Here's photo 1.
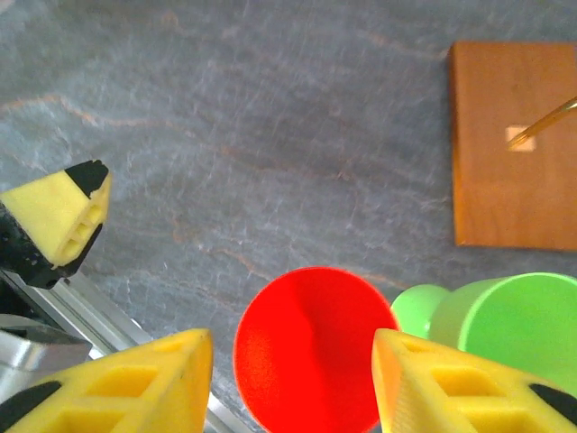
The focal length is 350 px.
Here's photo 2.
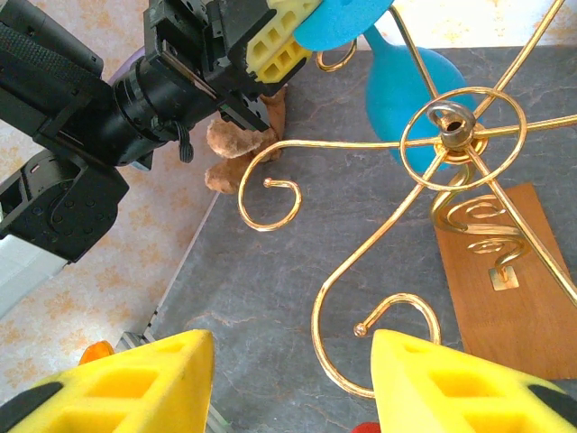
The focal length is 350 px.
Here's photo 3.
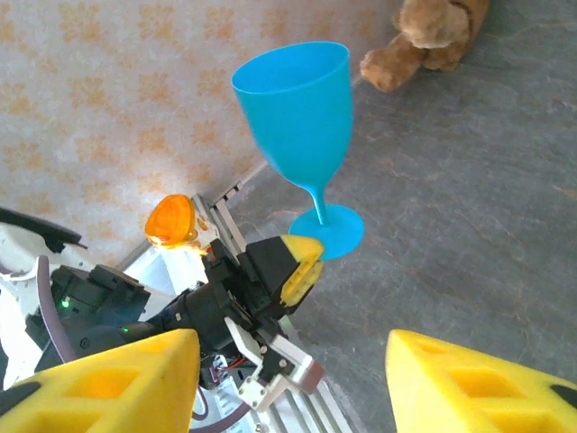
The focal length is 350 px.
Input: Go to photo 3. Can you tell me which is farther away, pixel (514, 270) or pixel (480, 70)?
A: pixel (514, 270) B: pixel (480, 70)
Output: B: pixel (480, 70)
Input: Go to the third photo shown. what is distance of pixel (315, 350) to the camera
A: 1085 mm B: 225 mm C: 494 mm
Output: C: 494 mm
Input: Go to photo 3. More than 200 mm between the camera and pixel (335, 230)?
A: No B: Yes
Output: B: Yes
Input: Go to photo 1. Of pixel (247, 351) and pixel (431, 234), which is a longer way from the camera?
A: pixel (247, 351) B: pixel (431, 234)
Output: B: pixel (431, 234)
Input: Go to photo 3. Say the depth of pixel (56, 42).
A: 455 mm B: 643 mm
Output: A: 455 mm
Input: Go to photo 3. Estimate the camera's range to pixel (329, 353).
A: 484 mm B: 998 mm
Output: A: 484 mm
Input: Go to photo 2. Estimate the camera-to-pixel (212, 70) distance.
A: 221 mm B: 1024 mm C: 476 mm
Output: A: 221 mm
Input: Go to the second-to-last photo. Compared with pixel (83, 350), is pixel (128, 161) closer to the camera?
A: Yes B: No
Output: A: Yes
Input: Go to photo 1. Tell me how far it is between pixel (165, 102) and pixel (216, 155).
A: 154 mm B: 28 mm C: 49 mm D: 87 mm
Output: D: 87 mm
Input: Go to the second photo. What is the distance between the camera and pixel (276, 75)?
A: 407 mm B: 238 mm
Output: B: 238 mm
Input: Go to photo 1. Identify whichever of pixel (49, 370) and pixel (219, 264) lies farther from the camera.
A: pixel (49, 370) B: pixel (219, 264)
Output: B: pixel (219, 264)
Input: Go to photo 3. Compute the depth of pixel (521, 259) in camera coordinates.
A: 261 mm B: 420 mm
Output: B: 420 mm
